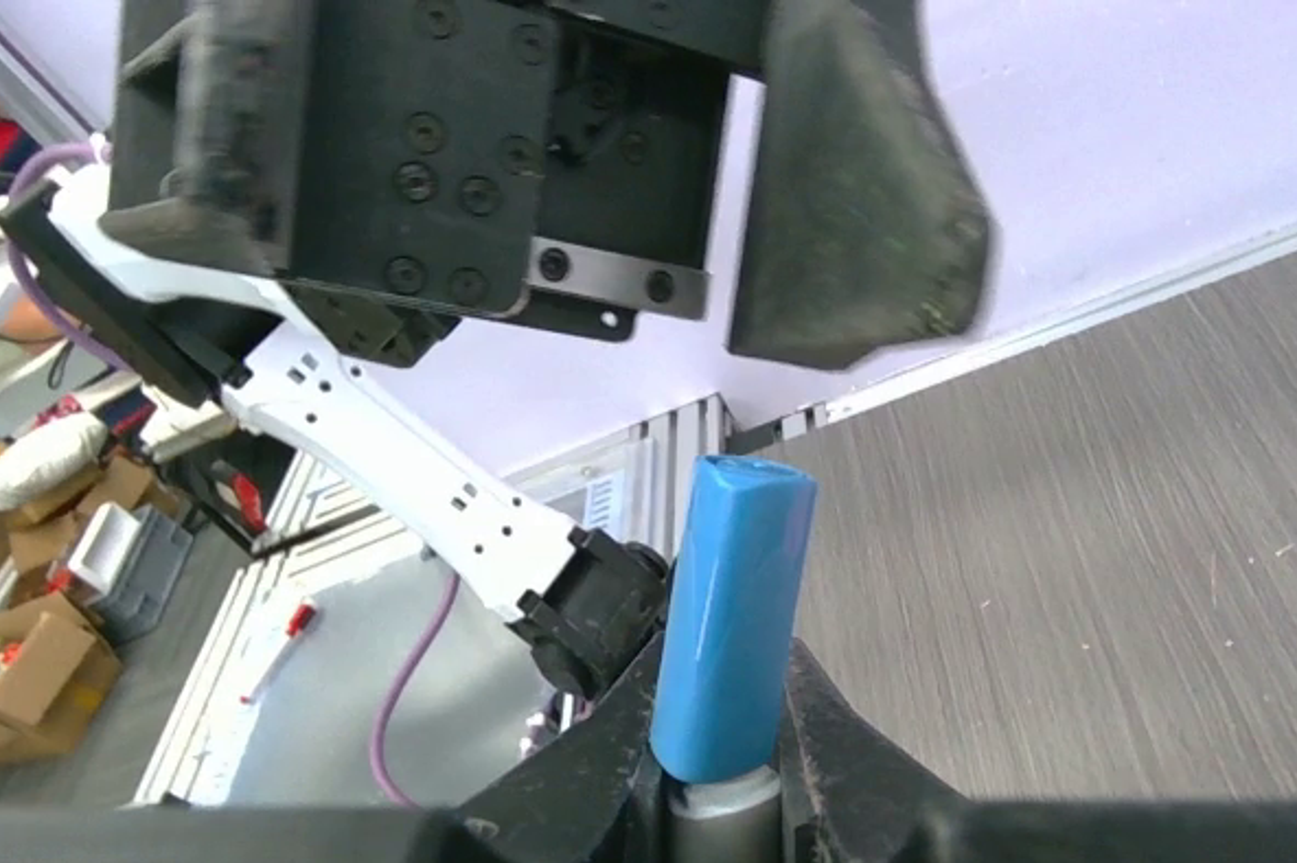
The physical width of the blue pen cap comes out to 1.2 centimeters.
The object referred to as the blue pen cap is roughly 3.2 centimeters long.
